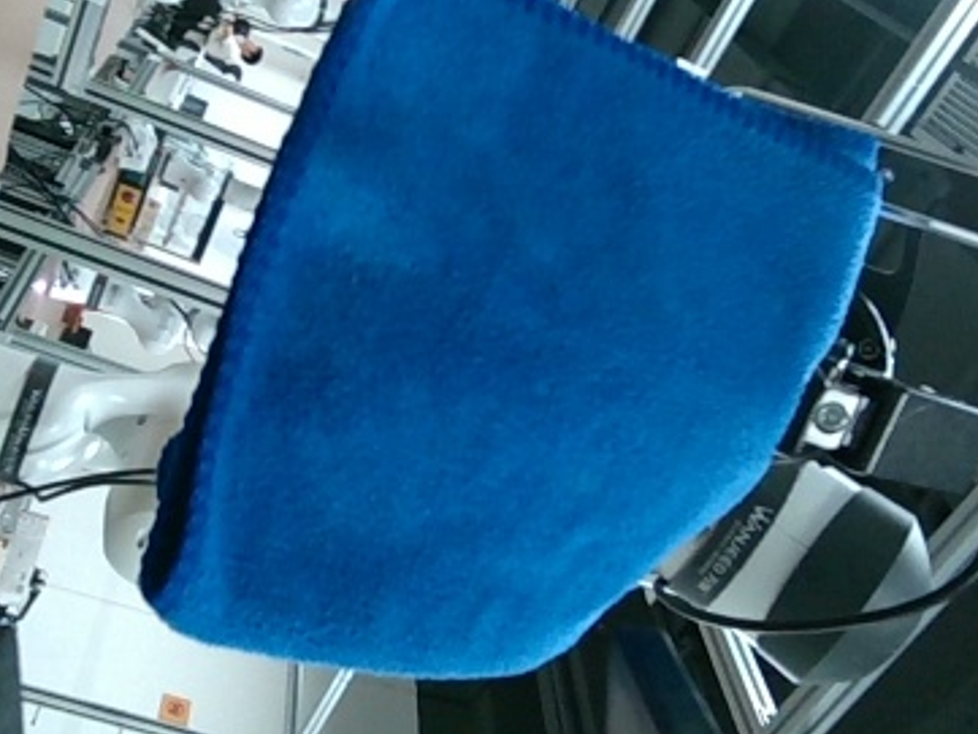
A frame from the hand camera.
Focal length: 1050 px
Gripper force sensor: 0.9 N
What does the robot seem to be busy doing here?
It seems to be handling a cloth, perhaps to fold it or spread it out.

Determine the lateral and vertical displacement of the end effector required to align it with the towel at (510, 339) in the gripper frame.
3.0 cm to the right, then 5.6 cm up

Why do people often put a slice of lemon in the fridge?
To help absorb bad smells.

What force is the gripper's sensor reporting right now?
0.9 N

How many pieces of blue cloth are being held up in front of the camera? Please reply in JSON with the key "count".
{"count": 1}

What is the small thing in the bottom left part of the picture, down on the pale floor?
It's a small orange square with dark markings on it.

